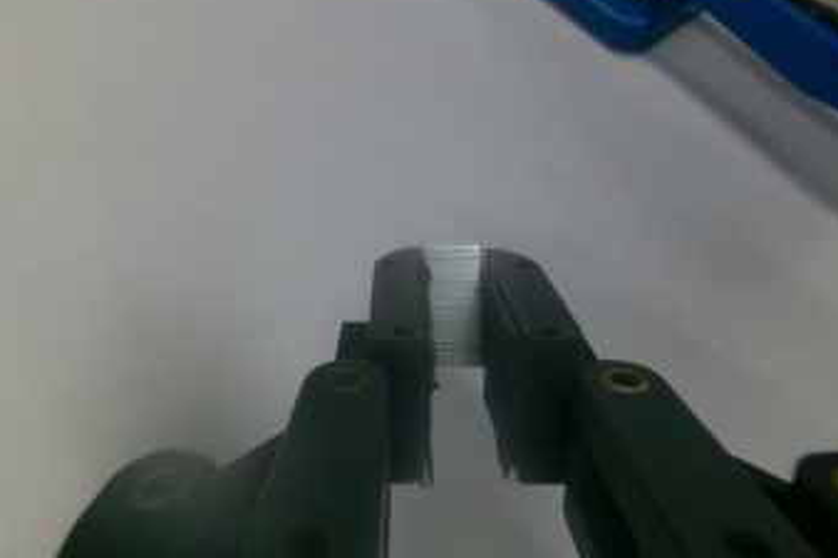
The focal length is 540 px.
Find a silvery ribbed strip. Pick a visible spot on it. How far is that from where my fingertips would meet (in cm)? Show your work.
Where the fingertips would meet: at (445, 291), depth ≈ 11.2 cm
Silvery ribbed strip: at (452, 261), depth ≈ 9.2 cm
Ahead = object depth - fingertip depth = 9.2 - 11.2 = -2.0 cm
Right of the fingertips ≈ 0.0 cm
Down from the fingertips ≈ -0.6 cm
Straight-line distance = √(ahead² + right² + down²) = √((-2.0)² + 0.0² + (-0.6)²) = 2.1 cm
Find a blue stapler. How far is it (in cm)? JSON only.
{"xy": [831, 26], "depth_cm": 12.9}
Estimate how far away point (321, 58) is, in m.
0.182
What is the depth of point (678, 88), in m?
0.165
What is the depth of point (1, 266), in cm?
16.2
